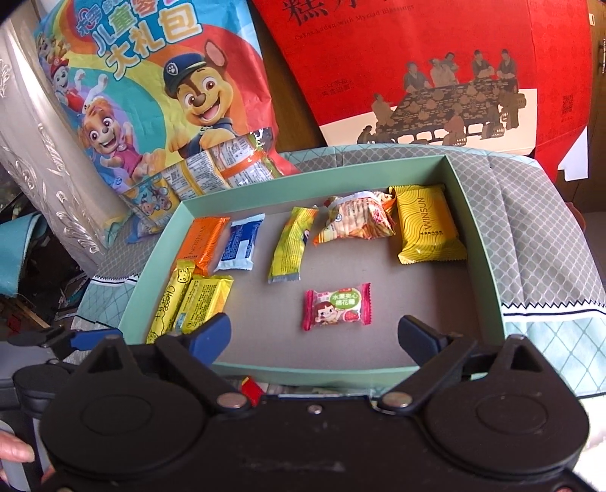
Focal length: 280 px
### Between point (422, 262) and point (469, 193), how much farther out is the latter?
[A] 4.3 centimetres [B] 7.4 centimetres
A

### Am I right that point (490, 124) is closer to the camera than point (487, 258), or not?
[A] Yes [B] No
B

### Depth of point (239, 134) from the viewer?
[A] 35.2 centimetres [B] 18.6 centimetres
A

### What distance separates point (422, 262) from point (490, 124)?
[A] 13.8 centimetres [B] 26.8 centimetres [C] 7.1 centimetres [D] 3.6 centimetres
B

### Is point (126, 295) set back farther from the camera than point (482, 260)?
[A] No [B] Yes
B

### dist point (126, 295) to point (469, 193)?
[A] 434.2 centimetres [B] 214.1 centimetres [C] 105.5 centimetres [D] 52.0 centimetres
D

